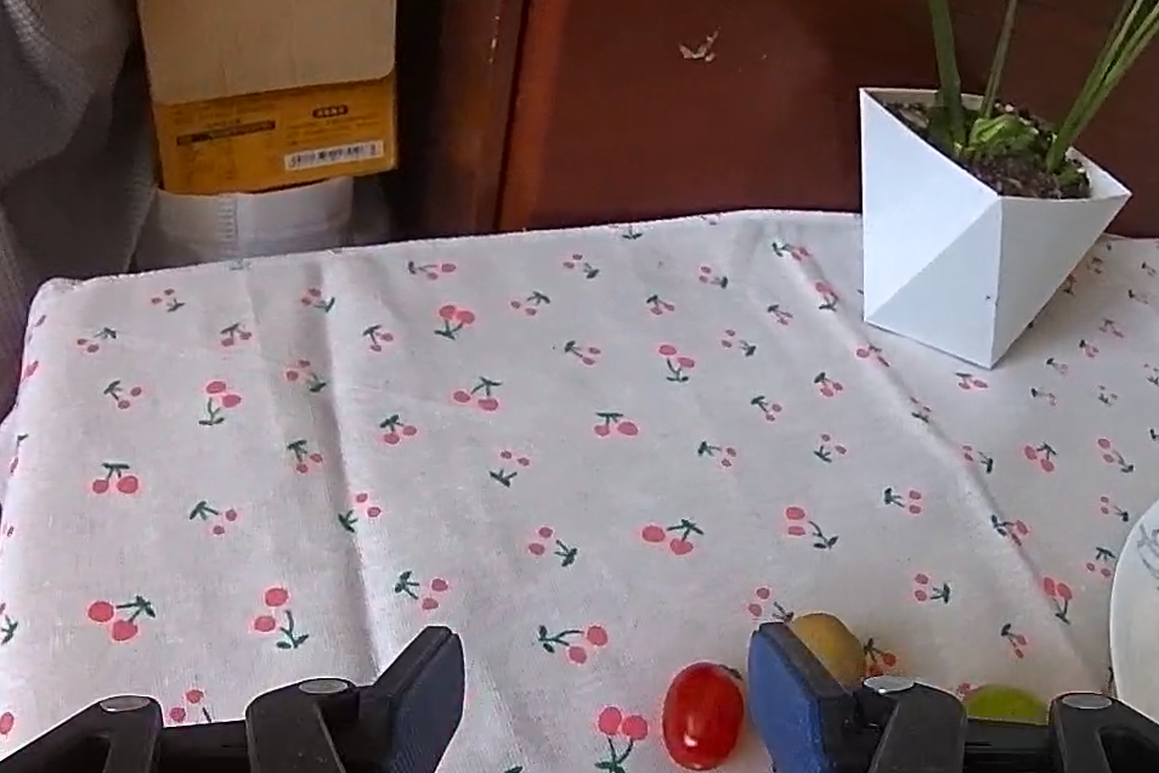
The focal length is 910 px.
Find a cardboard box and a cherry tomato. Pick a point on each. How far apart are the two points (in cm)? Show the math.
Cardboard box: at (270, 49), depth ≈ 38.2 cm
Cherry tomato: at (704, 717), depth ≈ 20.4 cm
Gap across the image ≈ 30.7 cm
Depth gap = 38.2 − 20.4 = 17.8 cm
Total distance = √(gap across the image² + depth gap²) = √(30.7² + 17.8²) = 35.5 cm
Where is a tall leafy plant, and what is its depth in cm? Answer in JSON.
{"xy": [981, 243], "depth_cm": 29.9}
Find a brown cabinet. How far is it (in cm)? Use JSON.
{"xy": [731, 49], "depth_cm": 32.2}
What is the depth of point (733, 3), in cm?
30.6
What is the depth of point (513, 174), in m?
0.347
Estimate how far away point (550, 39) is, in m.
0.302
